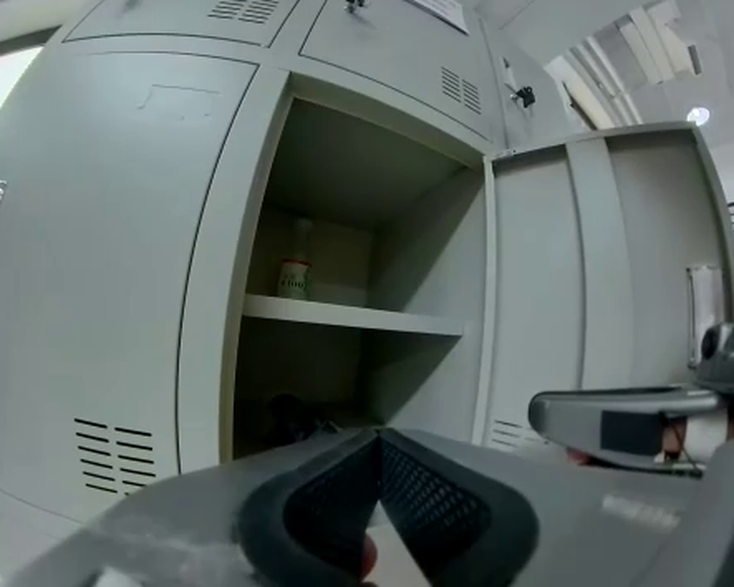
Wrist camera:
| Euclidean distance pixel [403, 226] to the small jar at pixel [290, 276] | 24.8 centimeters |
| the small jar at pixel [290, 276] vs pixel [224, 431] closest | Pixel [224, 431] |
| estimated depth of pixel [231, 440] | 16.5 centimeters |
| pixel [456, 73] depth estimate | 27.6 centimeters |
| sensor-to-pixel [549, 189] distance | 22.8 centimeters |
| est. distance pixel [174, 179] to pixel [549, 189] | 35.1 centimeters |
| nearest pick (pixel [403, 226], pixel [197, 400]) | Pixel [197, 400] |
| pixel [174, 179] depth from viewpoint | 14.7 centimeters |
